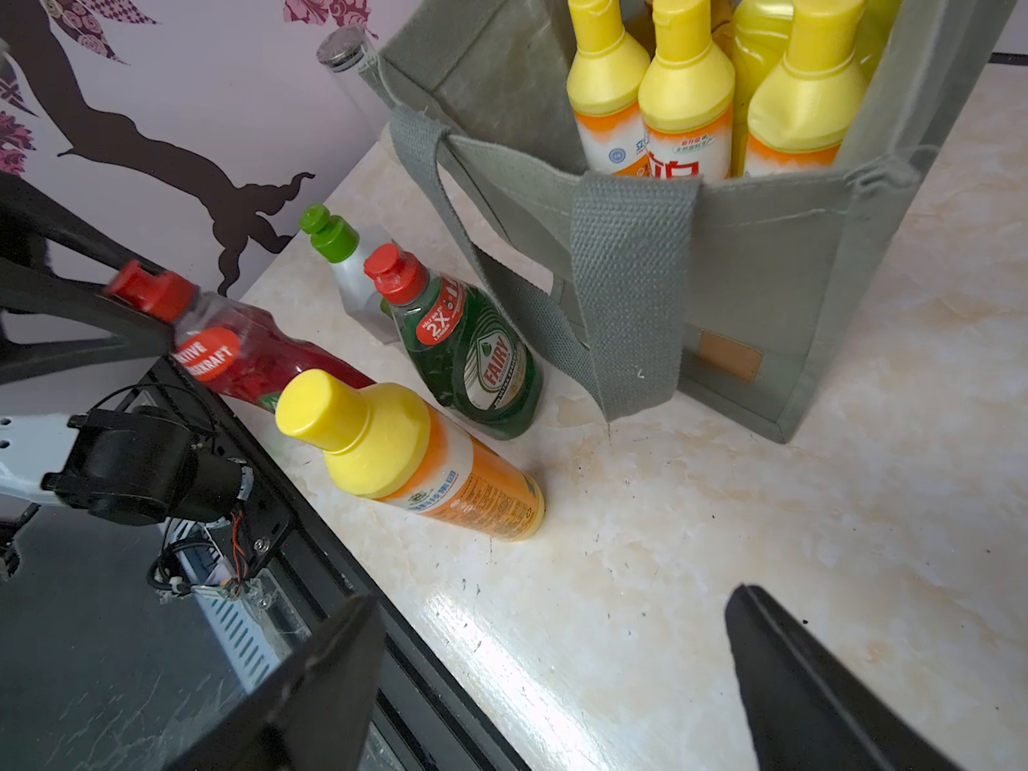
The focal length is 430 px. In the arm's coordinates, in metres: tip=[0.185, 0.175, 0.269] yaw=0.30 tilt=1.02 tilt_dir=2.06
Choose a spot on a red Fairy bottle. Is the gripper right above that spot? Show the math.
Red Fairy bottle: pixel (241, 354)
Where the gripper would land: (666, 636)
Offset right in the image ≈ -0.192 m
Offset up in the image ≈ 0.120 m
Image right, in the arm's axes = (cos(yaw), sin(yaw)) = (cos(0.30), sin(0.30)) = (0.955, 0.296)
Image up, in the arm's axes = (-sin(yaw), cos(yaw)) = (-0.296, 0.955)
Move = offset right × image right + offset up × image up = -0.192 × (0.955, 0.296) + 0.120 × (-0.296, 0.955) = (-0.219, 0.058) m
New position = tip + move = (0.185, 0.175) + (-0.219, 0.058) = (-0.034, 0.233) m
Distance to move = √((-0.219)² + 0.058²) = 0.227 m
Lined up (within 0.02 m)? 0.227 ≥ 0.02, so no
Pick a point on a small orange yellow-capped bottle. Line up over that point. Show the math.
Small orange yellow-capped bottle: pixel (421, 460)
Where the gripper would land: (666, 636)
Offset right in the image ≈ -0.092 m
Offset up in the image ≈ 0.066 m
Image right, in the arm's axes = (cos(yaw), sin(yaw)) = (cos(0.30), sin(0.30)) = (0.955, 0.296)
Image up, in the arm's axes = (-sin(yaw), cos(yaw)) = (-0.296, 0.955)
Move = offset right × image right + offset up × image up = -0.092 × (0.955, 0.296) + 0.066 × (-0.296, 0.955) = (-0.107, 0.036) m
New position = tip + move = (0.185, 0.175) + (-0.107, 0.036) = (0.078, 0.211) m
Distance to move = √((-0.107)² + 0.036²) = 0.113 m
Lined up to begin with (within 0.02 m)? 0.113 ≥ 0.02, so no
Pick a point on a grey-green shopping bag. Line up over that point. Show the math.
Grey-green shopping bag: pixel (775, 268)
Where the gripper would land: (666, 636)
Offset right in the image ≈ 0.075 m
Offset up in the image ≈ 0.115 m
Image right, in the arm's axes = (cos(yaw), sin(yaw)) = (cos(0.30), sin(0.30)) = (0.955, 0.296)
Image up, in the arm's axes = (-sin(yaw), cos(yaw)) = (-0.296, 0.955)
Move = offset right × image right + offset up × image up = 0.075 × (0.955, 0.296) + 0.115 × (-0.296, 0.955) = (0.038, 0.132) m
New position = tip + move = (0.185, 0.175) + (0.038, 0.132) = (0.223, 0.307) m
Distance to move = √(0.038² + 0.132²) = 0.137 m
Lined up to begin with (within 0.02 m)? 0.137 ≥ 0.02, so no
